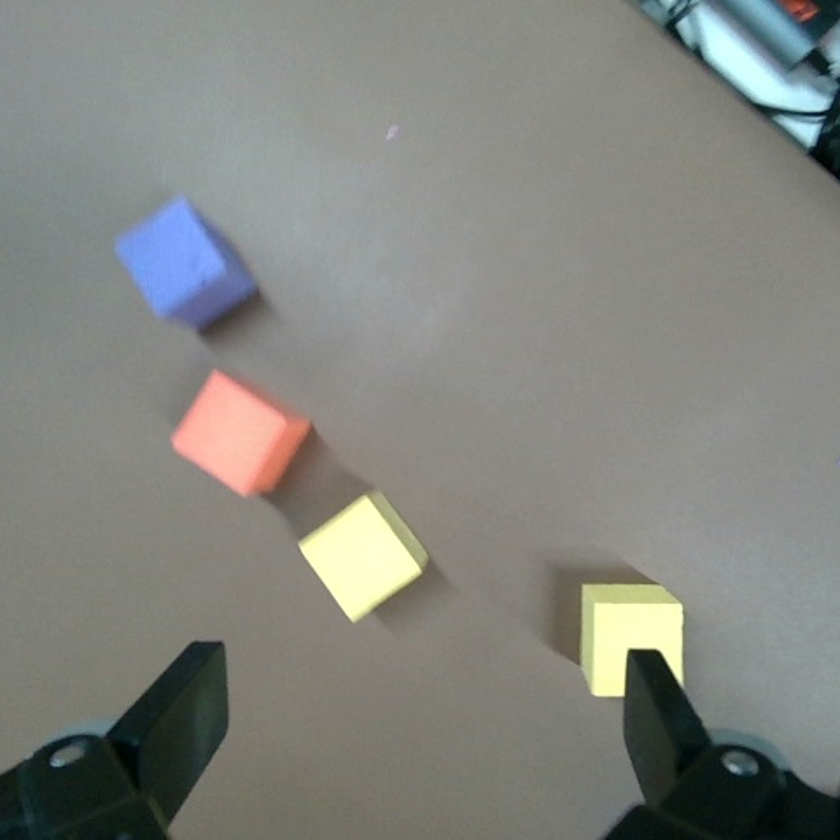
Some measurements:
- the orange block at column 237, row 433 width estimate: 7.9 cm
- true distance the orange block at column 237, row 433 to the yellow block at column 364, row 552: 11.9 cm
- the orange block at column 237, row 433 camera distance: 46.3 cm
